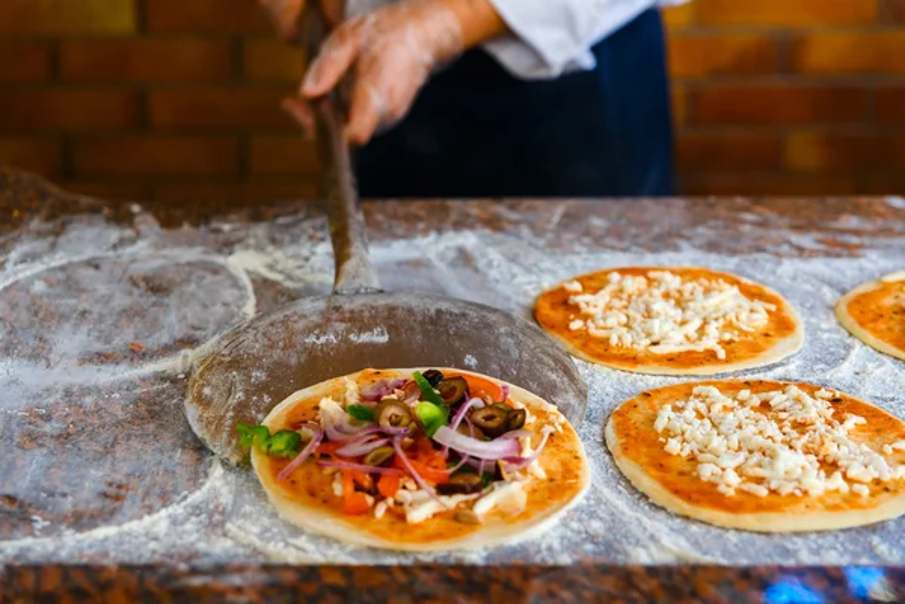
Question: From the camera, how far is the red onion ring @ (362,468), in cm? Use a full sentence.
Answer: The z-distance from the camera to the red onion ring @ (362,468) is 110.7cm.

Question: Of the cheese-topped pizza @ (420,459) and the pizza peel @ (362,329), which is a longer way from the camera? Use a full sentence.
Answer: Comparing how far the cheese-topped pizza @ (420,459) and the pizza peel @ (362,329) are from the camera, the farther is the pizza peel.

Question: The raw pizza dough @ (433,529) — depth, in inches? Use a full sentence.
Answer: From where the picture was taken, the raw pizza dough @ (433,529) is about 42.3in away.

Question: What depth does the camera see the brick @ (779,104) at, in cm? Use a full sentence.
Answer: From where the picture was taken, the brick @ (779,104) is about 228.7cm away.

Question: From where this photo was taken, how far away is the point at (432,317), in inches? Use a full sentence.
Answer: From where the picture was taken, the point at (432,317) is about 51.9in away.

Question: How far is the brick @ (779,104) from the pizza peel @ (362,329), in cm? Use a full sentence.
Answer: The real-world distance between the brick @ (779,104) and the pizza peel @ (362,329) is approximately 113.8cm.

